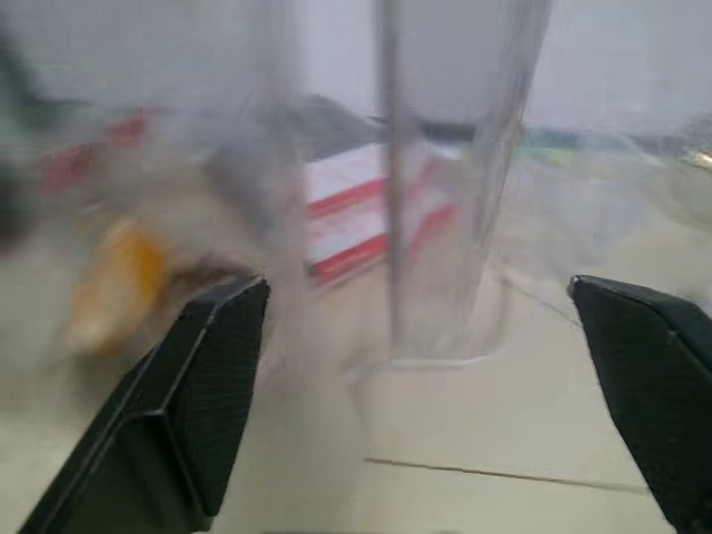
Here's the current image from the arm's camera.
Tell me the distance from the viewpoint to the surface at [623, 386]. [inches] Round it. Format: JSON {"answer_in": 3}
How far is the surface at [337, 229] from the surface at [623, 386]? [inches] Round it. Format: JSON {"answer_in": 12}
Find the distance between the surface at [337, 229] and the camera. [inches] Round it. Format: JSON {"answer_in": 15}
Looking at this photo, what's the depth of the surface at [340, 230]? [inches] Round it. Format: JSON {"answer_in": 15}
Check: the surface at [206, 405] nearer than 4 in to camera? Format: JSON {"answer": true}
